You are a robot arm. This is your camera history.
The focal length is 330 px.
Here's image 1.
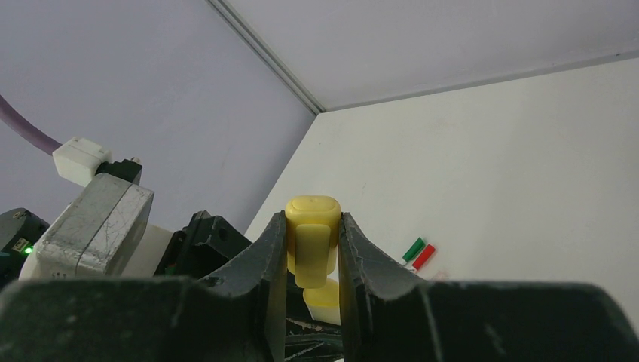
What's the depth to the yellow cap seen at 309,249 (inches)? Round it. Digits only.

5

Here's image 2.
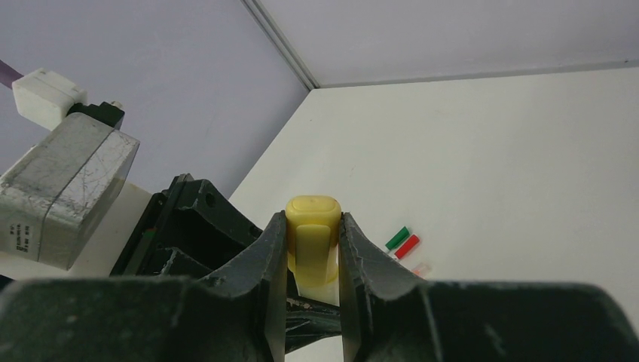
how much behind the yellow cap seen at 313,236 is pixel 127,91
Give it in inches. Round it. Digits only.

21

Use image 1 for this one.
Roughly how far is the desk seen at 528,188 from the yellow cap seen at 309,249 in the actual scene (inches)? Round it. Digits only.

16

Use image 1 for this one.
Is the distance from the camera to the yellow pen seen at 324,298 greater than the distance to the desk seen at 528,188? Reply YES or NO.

NO.

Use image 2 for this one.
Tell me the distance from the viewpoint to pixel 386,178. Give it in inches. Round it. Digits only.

23

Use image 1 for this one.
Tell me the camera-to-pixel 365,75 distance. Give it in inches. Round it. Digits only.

31

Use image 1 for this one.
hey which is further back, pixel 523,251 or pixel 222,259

pixel 523,251

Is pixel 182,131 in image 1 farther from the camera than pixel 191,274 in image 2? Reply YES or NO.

YES.

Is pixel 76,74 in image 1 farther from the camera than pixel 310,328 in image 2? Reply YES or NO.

YES.

